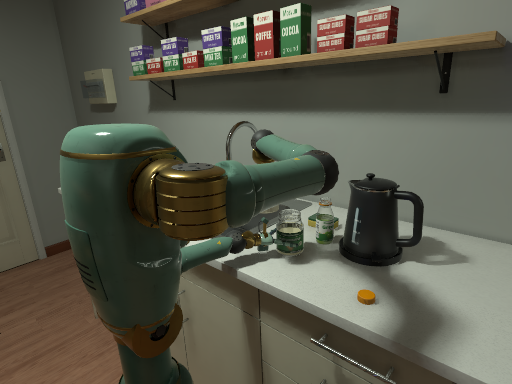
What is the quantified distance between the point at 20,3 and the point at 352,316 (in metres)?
3.280

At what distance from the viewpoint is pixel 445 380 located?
2.032 feet

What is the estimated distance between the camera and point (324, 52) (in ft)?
3.331

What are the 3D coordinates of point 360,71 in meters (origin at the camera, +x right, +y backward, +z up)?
(0.377, -1.152, 0.434)

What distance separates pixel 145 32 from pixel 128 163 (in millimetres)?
1825

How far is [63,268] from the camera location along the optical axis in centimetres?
276.2

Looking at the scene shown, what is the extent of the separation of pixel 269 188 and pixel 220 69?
3.303ft

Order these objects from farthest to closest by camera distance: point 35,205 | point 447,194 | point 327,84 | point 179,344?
point 35,205, point 179,344, point 327,84, point 447,194

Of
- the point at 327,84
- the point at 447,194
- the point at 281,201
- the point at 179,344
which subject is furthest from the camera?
the point at 179,344

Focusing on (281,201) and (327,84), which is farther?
(327,84)

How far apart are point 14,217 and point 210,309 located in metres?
2.506

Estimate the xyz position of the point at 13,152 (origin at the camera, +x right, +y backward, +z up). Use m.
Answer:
(-2.008, -2.647, 0.327)

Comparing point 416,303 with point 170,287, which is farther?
point 416,303

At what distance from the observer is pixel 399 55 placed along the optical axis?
3.262 feet

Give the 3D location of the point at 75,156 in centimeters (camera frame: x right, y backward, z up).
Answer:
(-25.3, -44.8, 5.0)

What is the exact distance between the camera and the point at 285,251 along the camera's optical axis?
95.9 centimetres

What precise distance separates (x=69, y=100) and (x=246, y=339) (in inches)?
111.21

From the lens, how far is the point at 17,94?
2.612 m

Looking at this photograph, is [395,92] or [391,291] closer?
[391,291]

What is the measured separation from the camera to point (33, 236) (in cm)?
286.9

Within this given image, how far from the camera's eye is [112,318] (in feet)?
1.724

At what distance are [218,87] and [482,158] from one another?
1.192 meters

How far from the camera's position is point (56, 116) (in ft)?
9.338
